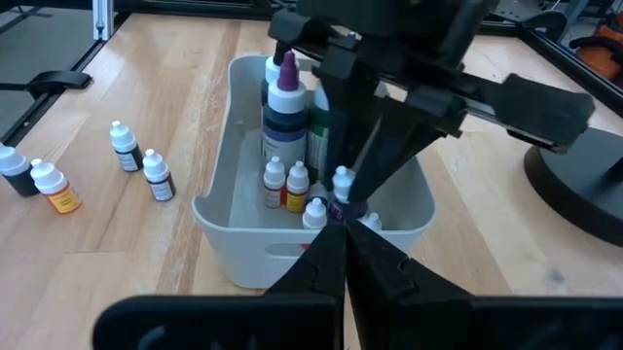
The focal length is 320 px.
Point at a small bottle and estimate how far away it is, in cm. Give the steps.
Pixel: (53, 185)
Edges: (34, 159), (72, 210)
Size in pixels = sqrt((72 - 34)^2 + (210 - 159)^2) = 64 px
Real size ≈ 4.8 cm
Distance from the camera = focal length * real size / size in pixels = 320 * 4.8 / 64 = 24.0 cm
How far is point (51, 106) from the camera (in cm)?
33.8
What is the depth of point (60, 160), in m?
0.285
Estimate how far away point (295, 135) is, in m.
0.244
